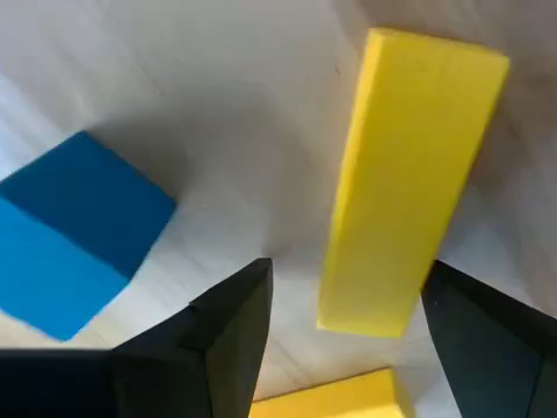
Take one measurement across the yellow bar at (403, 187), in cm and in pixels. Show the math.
Real span ≈ 2.6 cm
Edges: (340, 174), (458, 199)
Span in pixels = √((458 - 340)² + (199 - 174)²) = 121 px
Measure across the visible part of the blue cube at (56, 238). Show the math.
Real span ≈ 4.1 cm
Edges: (5, 311), (115, 155)
Span in pixels = √((115 - 5)² + (311 - 155)²) = 191 px
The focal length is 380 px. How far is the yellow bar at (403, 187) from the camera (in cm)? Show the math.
Distance = focal length · real span / span in pixels = 380 · 2.6 / 121 = 8.2 cm
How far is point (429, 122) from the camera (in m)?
0.073
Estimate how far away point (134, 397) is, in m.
0.037
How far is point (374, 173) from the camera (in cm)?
7.8
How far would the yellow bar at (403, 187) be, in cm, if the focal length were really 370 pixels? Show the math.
Distance = focal length · real span / span in pixels = 370 · 2.6 / 121 = 8.0 cm
